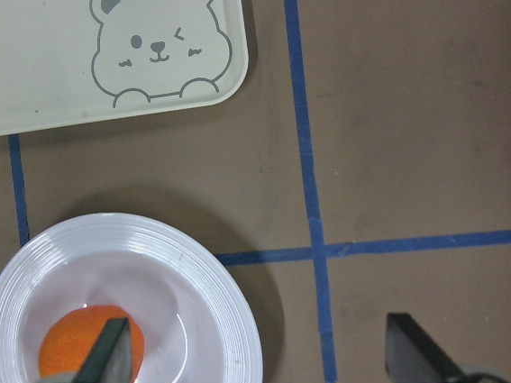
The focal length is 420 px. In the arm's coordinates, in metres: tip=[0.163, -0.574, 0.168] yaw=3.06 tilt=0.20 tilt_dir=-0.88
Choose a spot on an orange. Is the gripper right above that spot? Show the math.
Orange: at (67, 344)
Spot straight below the gripper: (271, 252)
Error right in the picture: about -0.138 m
Error up in the picture: about -0.053 m
Picture right, in the arm's axes = (cos(yaw), sin(yaw)) = (cos(3.06), sin(3.06)) = (-0.997, 0.082)
Picture up, in the arm's axes = (-sin(yaw), cos(yaw)) = (-0.082, -0.997)
Move = error right * picture right + error up * picture up = -0.138 * (-0.997, 0.082) + (-0.053) * (-0.082, -0.997) = (0.142, 0.042) m
Target = tip + move = (0.163, -0.574) + (0.142, 0.042) = (0.305, -0.532) m
Length of the move = sqrt(0.142^2 + 0.042^2) = 0.148 m
Lined up (within 0.02 m)? 0.148 >= 0.02, so no
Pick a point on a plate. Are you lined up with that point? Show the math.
Plate: at (131, 262)
Spot straight below the gripper: (271, 252)
Error right in the picture: about -0.108 m
Error up in the picture: about -0.005 m
Picture right, in the arm's axes = (cos(yaw), sin(yaw)) = (cos(3.06), sin(3.06)) = (-0.997, 0.082)
Picture up, in the arm's axes = (-sin(yaw), cos(yaw)) = (-0.082, -0.997)
Move = error right * picture right + error up * picture up = -0.108 * (-0.997, 0.082) + (-0.005) * (-0.082, -0.997) = (0.108, -0.004) m
Target = tip + move = (0.163, -0.574) + (0.108, -0.004) = (0.271, -0.578) m
Length of the move = sqrt(0.108^2 + (-0.004)^2) = 0.108 m
Lined up (within 0.02 m)? 0.108 >= 0.02, so no
